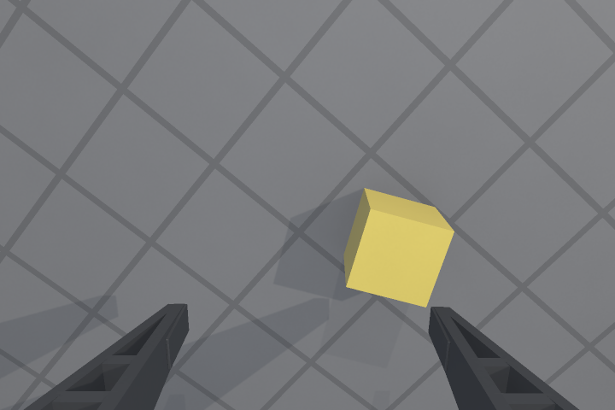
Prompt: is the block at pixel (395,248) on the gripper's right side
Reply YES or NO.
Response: YES

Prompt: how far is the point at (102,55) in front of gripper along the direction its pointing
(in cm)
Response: About 3.8 cm.

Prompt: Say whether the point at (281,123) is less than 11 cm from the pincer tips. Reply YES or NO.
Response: YES

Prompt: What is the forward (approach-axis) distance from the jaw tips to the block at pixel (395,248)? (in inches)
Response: 0.4 in from the fingertips.

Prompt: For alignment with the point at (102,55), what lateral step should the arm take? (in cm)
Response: 6.2 cm to the left, roughly.

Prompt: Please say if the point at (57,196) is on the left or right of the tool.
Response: The answer is left.

